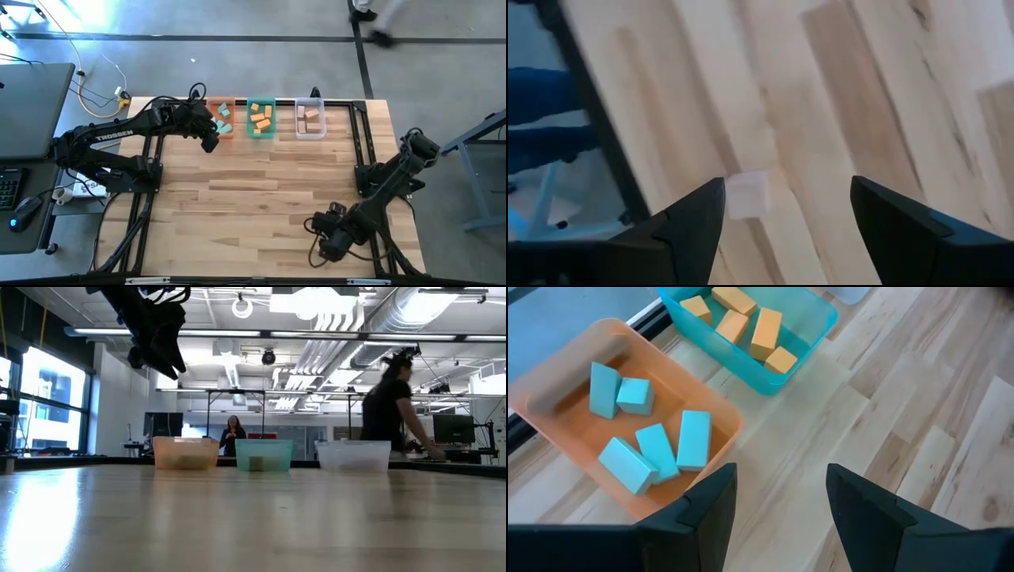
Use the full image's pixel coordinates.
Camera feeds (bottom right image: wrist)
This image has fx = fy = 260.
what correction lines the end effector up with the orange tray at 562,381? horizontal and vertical 22.0 cm to the left and 1.4 cm up
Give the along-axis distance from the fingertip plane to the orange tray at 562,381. 17.0 cm
